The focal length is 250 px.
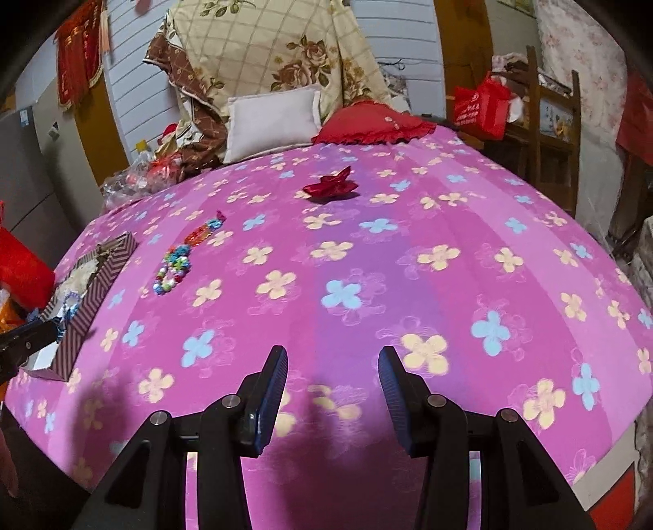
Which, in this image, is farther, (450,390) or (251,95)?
(251,95)

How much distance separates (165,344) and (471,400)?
276mm

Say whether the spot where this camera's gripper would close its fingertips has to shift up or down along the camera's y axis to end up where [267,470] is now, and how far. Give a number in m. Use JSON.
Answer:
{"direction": "down", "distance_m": 0.080}

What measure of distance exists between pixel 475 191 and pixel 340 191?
0.762 feet

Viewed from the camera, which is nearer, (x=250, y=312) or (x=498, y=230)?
(x=250, y=312)

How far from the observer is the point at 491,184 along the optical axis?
372mm

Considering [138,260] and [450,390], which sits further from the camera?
[138,260]

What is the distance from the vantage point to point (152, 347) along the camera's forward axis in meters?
0.213

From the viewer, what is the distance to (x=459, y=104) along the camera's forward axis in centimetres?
89.4

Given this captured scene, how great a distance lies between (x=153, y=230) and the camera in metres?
0.447

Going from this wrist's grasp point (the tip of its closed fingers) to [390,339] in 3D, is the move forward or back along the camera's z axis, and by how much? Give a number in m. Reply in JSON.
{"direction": "forward", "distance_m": 0.057}

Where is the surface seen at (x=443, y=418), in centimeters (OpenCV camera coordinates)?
(3.6, 4.1, 6.6)

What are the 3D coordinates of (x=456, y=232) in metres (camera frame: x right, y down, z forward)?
(0.154, -0.068, 0.271)

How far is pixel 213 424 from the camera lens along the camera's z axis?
0.061 m

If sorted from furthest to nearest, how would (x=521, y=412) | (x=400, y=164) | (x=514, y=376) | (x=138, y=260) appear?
1. (x=400, y=164)
2. (x=138, y=260)
3. (x=514, y=376)
4. (x=521, y=412)

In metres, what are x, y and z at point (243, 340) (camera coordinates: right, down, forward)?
(-0.074, 0.044, 0.207)

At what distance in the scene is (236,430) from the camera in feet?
0.210

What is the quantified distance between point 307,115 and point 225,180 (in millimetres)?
533

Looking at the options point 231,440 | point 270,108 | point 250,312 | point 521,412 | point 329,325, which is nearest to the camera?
point 231,440

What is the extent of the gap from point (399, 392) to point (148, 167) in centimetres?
128.4

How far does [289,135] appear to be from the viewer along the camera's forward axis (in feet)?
2.737

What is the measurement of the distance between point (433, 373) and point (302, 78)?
1.217 meters

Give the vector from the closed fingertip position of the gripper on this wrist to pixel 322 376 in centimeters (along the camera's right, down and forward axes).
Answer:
(-0.6, 2.7, 4.4)

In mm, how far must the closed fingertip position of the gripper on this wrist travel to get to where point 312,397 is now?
52

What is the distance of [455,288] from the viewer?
0.212 m

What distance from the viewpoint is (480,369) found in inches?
6.00

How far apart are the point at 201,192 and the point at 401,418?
657mm
